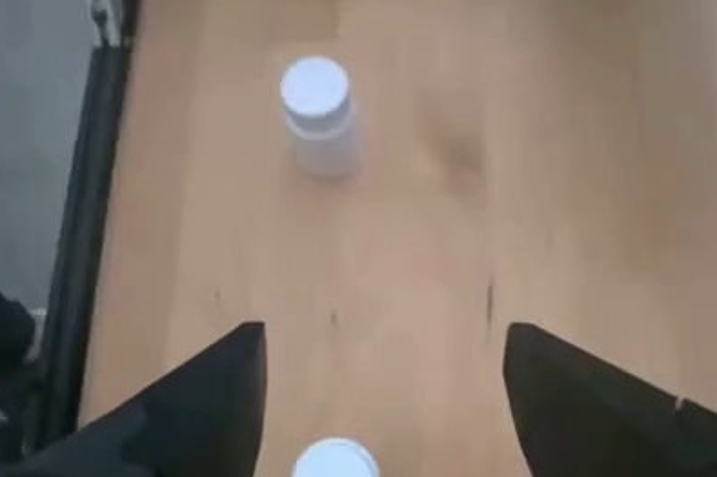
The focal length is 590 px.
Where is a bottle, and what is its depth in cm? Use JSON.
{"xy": [315, 81], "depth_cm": 29.2}
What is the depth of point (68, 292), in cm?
33.6
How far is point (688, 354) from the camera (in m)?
0.308
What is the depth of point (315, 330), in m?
0.325
